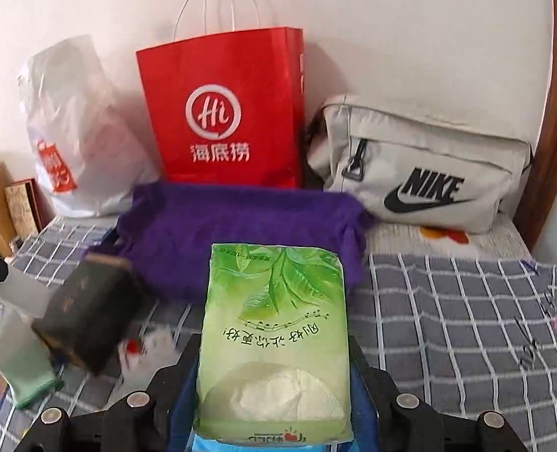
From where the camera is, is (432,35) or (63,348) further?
(432,35)

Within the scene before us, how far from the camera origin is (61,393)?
0.225 meters

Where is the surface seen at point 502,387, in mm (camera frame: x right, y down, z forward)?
(229, 152, 211)

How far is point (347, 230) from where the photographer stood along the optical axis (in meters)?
0.373

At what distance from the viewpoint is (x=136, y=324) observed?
30.4 centimetres

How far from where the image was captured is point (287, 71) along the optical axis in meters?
0.369

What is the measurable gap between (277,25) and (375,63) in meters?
0.173

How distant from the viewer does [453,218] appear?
40.5 cm

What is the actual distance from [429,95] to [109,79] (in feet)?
1.992

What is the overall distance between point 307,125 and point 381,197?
18.3cm

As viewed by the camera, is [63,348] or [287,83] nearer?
[63,348]

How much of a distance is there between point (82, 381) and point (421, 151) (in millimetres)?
503

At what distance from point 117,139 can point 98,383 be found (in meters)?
0.374

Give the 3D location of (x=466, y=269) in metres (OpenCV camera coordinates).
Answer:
(0.255, 0.051, 0.353)

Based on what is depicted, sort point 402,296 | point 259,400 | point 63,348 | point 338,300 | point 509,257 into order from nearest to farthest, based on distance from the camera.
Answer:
point 259,400 → point 338,300 → point 63,348 → point 402,296 → point 509,257

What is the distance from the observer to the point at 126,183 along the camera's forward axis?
46.8cm

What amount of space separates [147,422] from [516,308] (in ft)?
1.358

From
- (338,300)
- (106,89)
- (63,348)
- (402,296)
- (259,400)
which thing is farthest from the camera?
(106,89)

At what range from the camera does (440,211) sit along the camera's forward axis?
40.3 centimetres

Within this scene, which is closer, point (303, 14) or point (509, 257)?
point (509, 257)

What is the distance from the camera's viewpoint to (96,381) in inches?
9.53

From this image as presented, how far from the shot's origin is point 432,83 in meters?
0.438

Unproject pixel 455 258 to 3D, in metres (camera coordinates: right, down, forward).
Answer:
(0.245, 0.038, 0.370)
